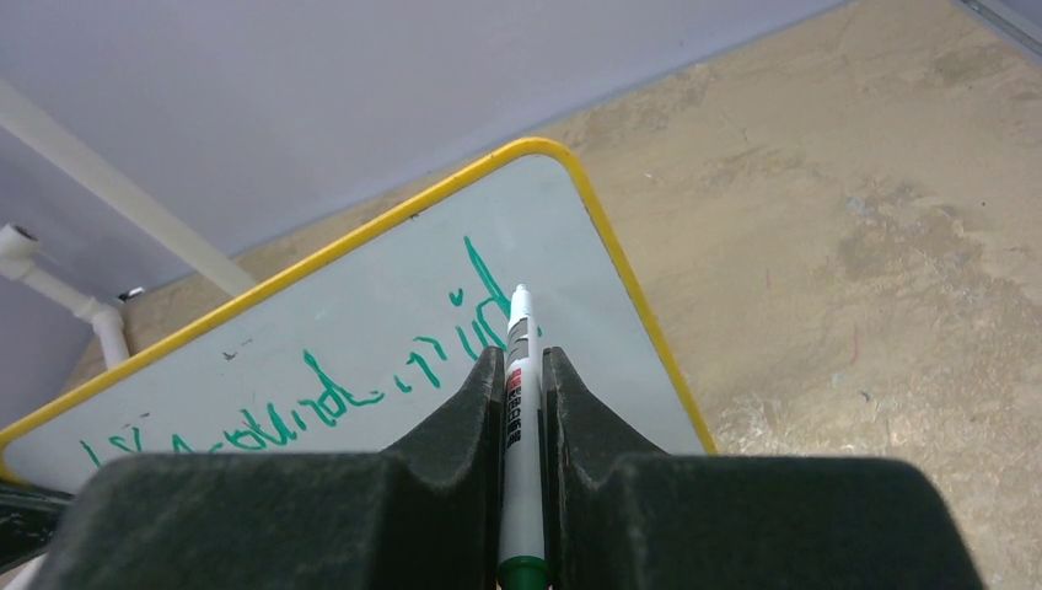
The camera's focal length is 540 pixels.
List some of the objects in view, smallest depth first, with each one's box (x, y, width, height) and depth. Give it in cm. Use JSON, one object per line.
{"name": "whiteboard with yellow frame", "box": [0, 138, 713, 355], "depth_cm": 22.9}
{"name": "white pipe", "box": [0, 79, 256, 217], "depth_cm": 36.7}
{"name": "white pipe", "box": [0, 225, 129, 144], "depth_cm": 64.5}

